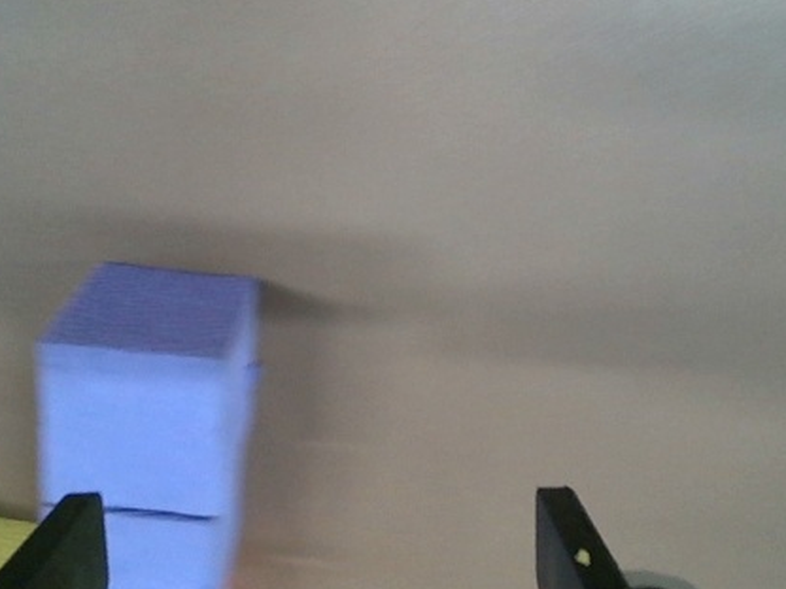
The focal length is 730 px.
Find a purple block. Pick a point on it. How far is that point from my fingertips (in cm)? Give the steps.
Where the fingertips would meet: pixel (322, 499), depth ≈ 16.4 cm
Purple block: pixel (146, 357), depth ≈ 22.1 cm
Ahead = object depth - fingertip depth = 22.1 - 16.4 = 5.7 cm
Right of the fingertips ≈ -5.7 cm
Down from the fingertips ≈ -2.2 cm
Distance = √(ahead² + right² + down²) = √(5.7² + (-5.7)² + (-2.2)²) = 8.4 cm
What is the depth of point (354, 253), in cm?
27.3
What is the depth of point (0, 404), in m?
0.299
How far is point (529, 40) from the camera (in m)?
0.245
